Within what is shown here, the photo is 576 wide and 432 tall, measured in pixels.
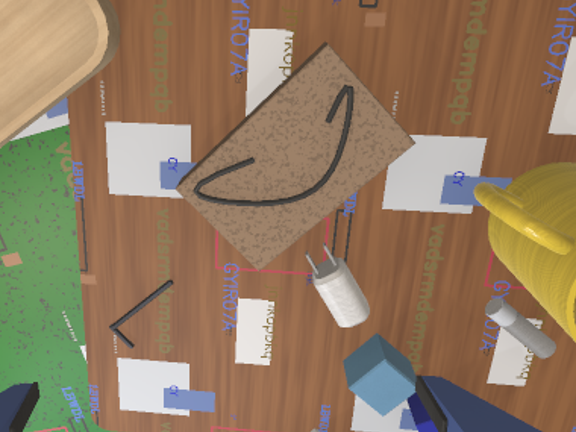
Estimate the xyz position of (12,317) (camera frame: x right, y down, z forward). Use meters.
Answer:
(-0.206, 0.076, 0.380)

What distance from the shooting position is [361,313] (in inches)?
13.88

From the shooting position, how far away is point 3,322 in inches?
15.00

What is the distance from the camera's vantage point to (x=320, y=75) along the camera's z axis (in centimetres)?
30.2

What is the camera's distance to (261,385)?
1.325 feet

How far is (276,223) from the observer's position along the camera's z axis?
0.333 meters

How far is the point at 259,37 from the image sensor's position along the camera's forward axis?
31.7 cm

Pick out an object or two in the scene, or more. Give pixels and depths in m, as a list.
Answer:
- battery (520,328): 0.373 m
- block (379,375): 0.362 m
- box (294,158): 0.318 m
- charger (340,290): 0.346 m
- hex key (135,309): 0.375 m

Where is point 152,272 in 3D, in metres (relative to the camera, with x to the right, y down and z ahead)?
(-0.096, 0.039, 0.369)

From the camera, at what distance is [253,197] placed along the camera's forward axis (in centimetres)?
32.6

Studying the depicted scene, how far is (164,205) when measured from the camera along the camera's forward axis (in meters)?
0.352
